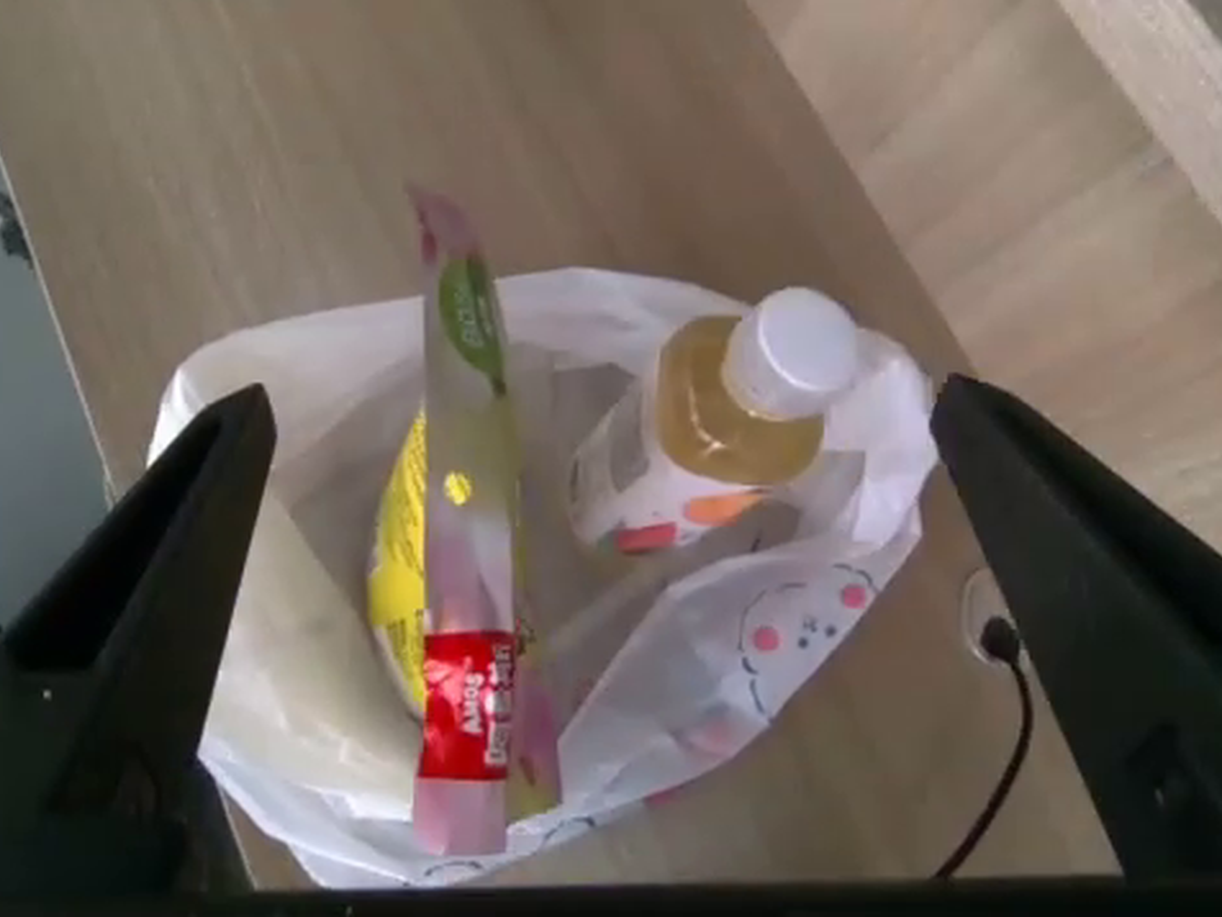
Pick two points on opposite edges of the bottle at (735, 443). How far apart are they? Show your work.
Actual size ≈ 6.3 cm
Edges: (651, 372), (782, 483)
Size in pixels = √((782 - 651)² + (483 - 372)²) = 172 px
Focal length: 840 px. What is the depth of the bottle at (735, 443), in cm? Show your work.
Distance = focal length × actual size / size in pixels = 840 × 6.3 / 172 = 30.8 cm
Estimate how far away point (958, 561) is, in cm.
46.0
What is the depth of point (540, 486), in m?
0.411
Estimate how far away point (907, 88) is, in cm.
46.1
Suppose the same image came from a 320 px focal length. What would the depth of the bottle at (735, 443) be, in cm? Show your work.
Distance = focal length × actual size / size in pixels = 320 × 6.3 / 172 = 11.7 cm
